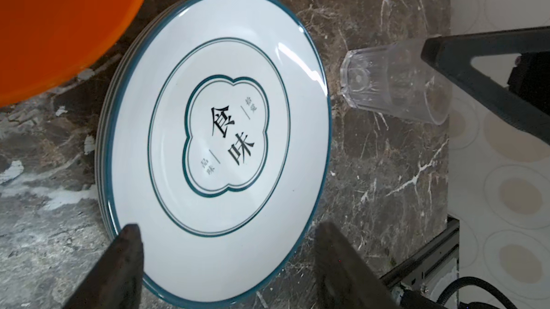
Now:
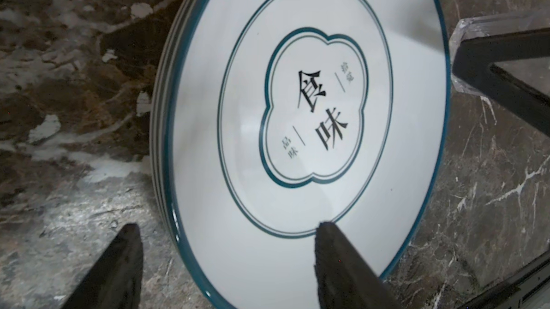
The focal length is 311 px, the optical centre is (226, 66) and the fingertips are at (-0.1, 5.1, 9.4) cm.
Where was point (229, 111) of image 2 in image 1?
[156, 145]
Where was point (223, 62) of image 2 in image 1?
[149, 108]
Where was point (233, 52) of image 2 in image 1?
[158, 100]
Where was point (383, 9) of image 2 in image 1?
[275, 54]
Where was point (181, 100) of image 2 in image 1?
[116, 141]
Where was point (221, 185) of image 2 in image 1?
[154, 201]
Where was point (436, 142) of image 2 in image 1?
[324, 150]
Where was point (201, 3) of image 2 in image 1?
[131, 68]
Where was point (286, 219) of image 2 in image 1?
[209, 222]
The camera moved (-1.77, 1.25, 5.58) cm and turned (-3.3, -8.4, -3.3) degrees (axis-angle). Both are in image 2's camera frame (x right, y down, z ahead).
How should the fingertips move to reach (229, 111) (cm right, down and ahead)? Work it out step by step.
In image 1: (156, 145)
Lens distortion: small
Corrected for the turn = (156, 145) rotated by (3.3, 8.4, 3.3) degrees = (200, 122)
Disparity in x = 200 - 229 = -29 px
Pixels from centre = 200 - 226 = -26 px
Depth = (focal length · move right - pixels from centre · move ahead) / disparity = (311 · (-1.77) - (-26) · 5.58) / (-29) = (-550.47 - (-145.08)) / (-29) = -405.39 / (-29) = 14.0 cm
Right of the camera = (x - centre x) · depth / focal length = (229 - 226) · 14.0 / 311 = 0.1 cm
Down from the camera = (y - centre y) · depth / focal length = (111 - 66) · 14.0 / 311 = 2.0 cm
From the fingertips = (right, down, depth) - fingertips = (0.1, 2.0, 14.0) - (-0.1, 5.1, 9.4) = (0.2, -3.1, 4.6) cm
Would the fingertips close on that exact spot? no
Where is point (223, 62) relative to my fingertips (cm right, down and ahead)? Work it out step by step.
In image 1: (149, 108)
Lens distortion: small
Corrected for the turn = (149, 108) rotated by (3.3, 8.4, 3.3) degrees = (195, 86)
Disparity in x = 195 - 223 = -28 px
Pixels from centre = 195 - 226 = -31 px
Depth = (focal length · move right - pixels from centre · move ahead) / disparity = (311 · (-1.77) - (-31) · 5.58) / (-28) = (-550.47 - (-172.98)) / (-28) = -377.49 / (-28) = 13.5 cm
Right of the camera = (x - centre x) · depth / focal length = (223 - 226) · 13.5 / 311 = -0.1 cm
Down from the camera = (y - centre y) · depth / focal length = (62 - 66) · 13.5 / 311 = -0.2 cm
From the fingertips = (right, down, depth) - fingertips = (-0.1, -0.2, 13.5) - (-0.1, 5.1, 9.4) = (0.0, -5.3, 4.1) cm
Would the fingertips close on that exact spot? no
